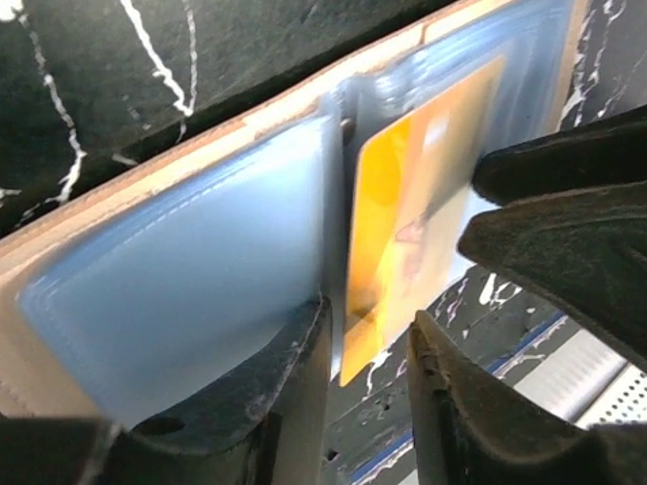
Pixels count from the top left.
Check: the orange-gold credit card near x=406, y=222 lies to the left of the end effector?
No.
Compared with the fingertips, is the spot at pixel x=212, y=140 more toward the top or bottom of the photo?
Top.
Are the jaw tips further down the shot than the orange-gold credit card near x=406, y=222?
Yes.
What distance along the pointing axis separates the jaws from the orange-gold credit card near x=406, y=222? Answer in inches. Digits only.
0.7
